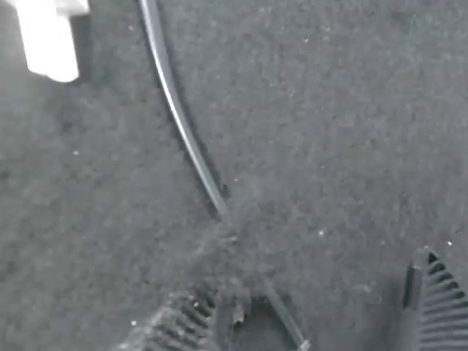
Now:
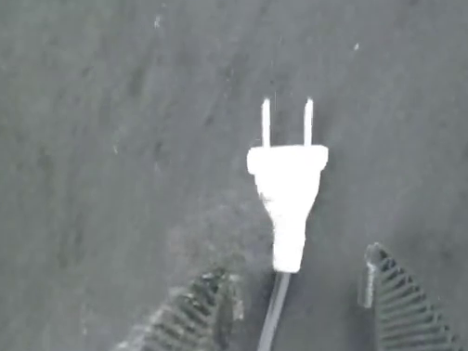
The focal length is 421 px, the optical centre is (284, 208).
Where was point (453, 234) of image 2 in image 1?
out of view
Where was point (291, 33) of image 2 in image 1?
[37, 306]
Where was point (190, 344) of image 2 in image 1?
moved
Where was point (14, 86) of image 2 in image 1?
out of view
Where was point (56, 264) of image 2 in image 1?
out of view
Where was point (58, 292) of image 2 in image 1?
out of view
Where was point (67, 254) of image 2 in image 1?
out of view
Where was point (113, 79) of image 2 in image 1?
out of view
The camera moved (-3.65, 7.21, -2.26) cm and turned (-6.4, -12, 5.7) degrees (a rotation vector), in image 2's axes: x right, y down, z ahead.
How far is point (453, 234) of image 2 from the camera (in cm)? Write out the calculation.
Same point in image 1: out of view, so can't triangulate
Estimated depth: about 15.2 cm
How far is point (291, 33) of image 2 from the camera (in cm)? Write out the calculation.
Same point in image 1: (37, 306)
Lens distortion: small
Corrected for the turn = (37, 306) rotated by (6.4, 12, -5.7) degrees = (155, 268)
Disparity in y = 268 - 33 = 235 px
Pixels from centre = 268 - 208 = 60 px
Depth = (focal length * move down - pixels from centre * move ahead) / disparity = (421 * 7.21 - 60 * (-2.26)) / 235 = (3035.41 - (-135.6)) / 235 = 3171.01 / 235 = 13.5 cm
